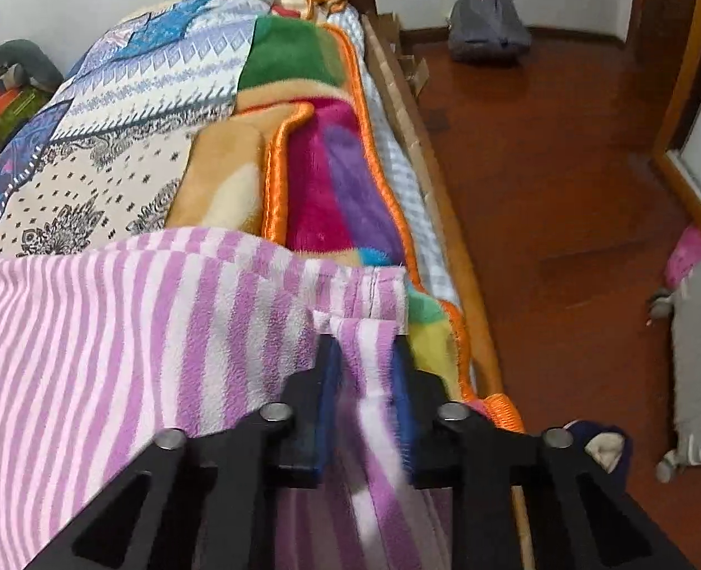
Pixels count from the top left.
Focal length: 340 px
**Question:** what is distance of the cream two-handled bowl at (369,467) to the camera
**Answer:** Cream two-handled bowl not found

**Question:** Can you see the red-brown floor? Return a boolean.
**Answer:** True

